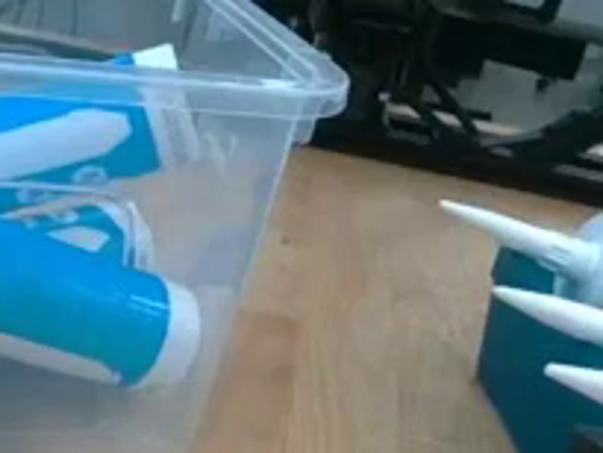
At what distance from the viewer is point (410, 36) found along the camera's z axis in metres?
0.720

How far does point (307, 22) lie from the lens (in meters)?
0.723

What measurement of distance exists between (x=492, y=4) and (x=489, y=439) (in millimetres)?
256

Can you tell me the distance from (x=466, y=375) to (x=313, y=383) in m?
0.083

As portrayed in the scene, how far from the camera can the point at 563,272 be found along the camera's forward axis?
1.428 ft

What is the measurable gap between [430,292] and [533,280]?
4.18 inches

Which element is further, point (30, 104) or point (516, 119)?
point (516, 119)

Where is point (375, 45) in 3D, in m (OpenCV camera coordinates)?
(0.050, -0.131, 0.729)

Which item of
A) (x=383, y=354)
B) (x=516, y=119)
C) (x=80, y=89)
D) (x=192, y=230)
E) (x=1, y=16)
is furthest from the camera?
(x=516, y=119)

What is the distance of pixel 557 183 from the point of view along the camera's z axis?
29.30 inches

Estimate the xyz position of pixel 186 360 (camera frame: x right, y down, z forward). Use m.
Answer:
(-0.039, 0.045, 0.316)

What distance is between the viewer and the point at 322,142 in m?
0.737

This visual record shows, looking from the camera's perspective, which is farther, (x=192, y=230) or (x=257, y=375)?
(x=257, y=375)

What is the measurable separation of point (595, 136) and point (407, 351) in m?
0.327

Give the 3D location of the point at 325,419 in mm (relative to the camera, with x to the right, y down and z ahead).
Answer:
(9, 81, 401)

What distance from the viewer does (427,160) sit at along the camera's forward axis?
29.12 inches

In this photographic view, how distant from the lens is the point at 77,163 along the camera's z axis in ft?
0.911

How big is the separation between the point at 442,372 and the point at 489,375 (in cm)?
2.2

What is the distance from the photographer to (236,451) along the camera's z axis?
1.201ft

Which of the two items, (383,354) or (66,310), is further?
(383,354)

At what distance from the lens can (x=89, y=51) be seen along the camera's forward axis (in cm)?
40.8

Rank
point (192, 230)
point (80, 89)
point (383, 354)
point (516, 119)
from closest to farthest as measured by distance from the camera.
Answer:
point (80, 89) < point (192, 230) < point (383, 354) < point (516, 119)

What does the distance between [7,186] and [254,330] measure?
0.200 metres
